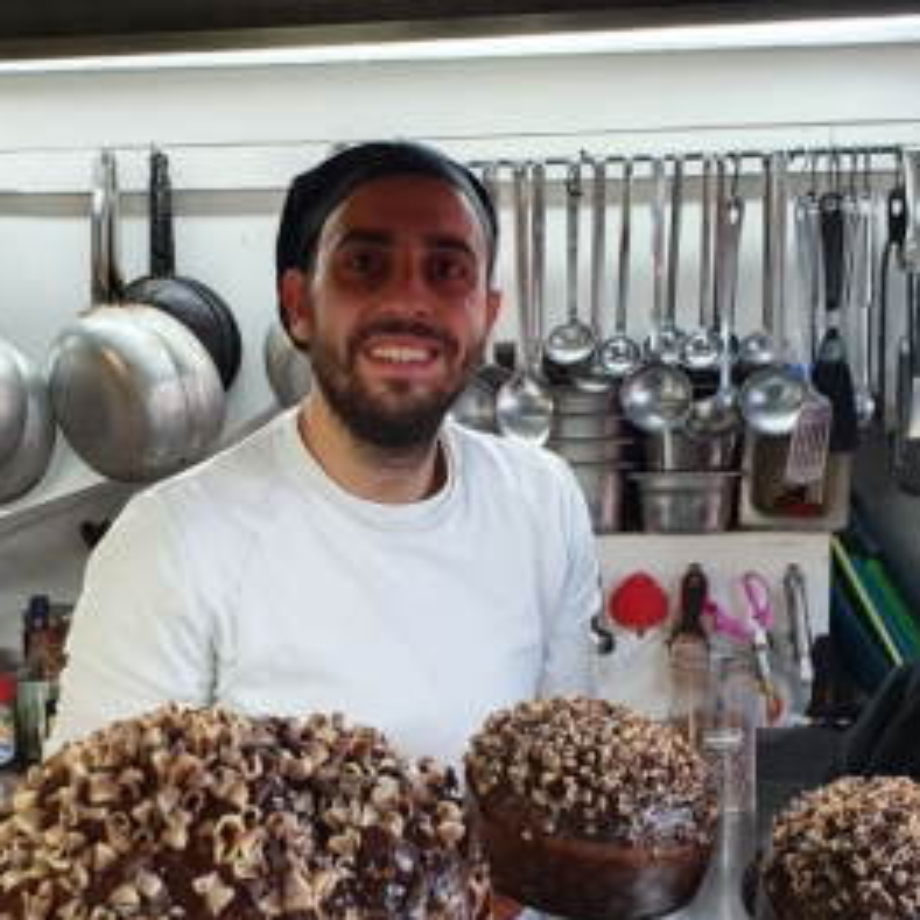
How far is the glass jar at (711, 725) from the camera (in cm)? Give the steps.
Opposite edges: (729, 648), (729, 814)
Physical size ~ 27.5 cm
Apparent size = 814 - 648 = 166 px
Focal length ~ 1300 px
Distance from the camera = focal length * physical size / apparent size = 1300 * 27.5 / 166 = 215.4 cm
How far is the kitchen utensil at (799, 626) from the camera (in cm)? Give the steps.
Opposite edges: (794, 564), (806, 706)
Physical size ~ 25.4 cm
Apparent size = sqrt((806 - 794)**2 + (706 - 564)**2) = 143 px
Distance from the camera = focal length * physical size / apparent size = 1300 * 25.4 / 143 = 230.9 cm
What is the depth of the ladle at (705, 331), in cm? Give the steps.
Opposite edges: (719, 159), (698, 370)
Physical size ~ 36.6 cm
Apparent size = sqrt((719 - 698)**2 + (370 - 159)**2) = 212 px
Distance from the camera = focal length * physical size / apparent size = 1300 * 36.6 / 212 = 224.4 cm
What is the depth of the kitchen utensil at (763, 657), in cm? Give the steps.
Opposite edges: (752, 571), (774, 725)
Physical size ~ 27.8 cm
Apparent size = sqrt((774 - 752)**2 + (725 - 571)**2) = 156 px
Distance from the camera = focal length * physical size / apparent size = 1300 * 27.8 / 156 = 231.7 cm
